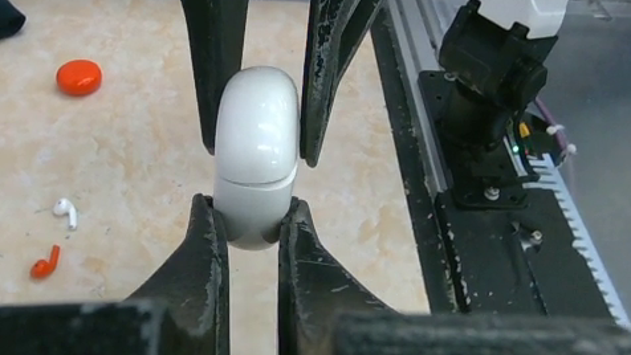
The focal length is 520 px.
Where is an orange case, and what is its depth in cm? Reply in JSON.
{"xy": [78, 76], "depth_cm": 56.6}
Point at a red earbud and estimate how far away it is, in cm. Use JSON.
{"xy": [44, 264], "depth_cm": 41.7}
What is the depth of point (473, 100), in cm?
49.0
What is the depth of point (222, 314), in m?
0.09
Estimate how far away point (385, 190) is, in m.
0.50
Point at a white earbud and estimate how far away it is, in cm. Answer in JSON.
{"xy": [62, 209], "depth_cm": 45.8}
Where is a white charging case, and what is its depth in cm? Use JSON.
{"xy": [256, 158], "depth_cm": 12.1}
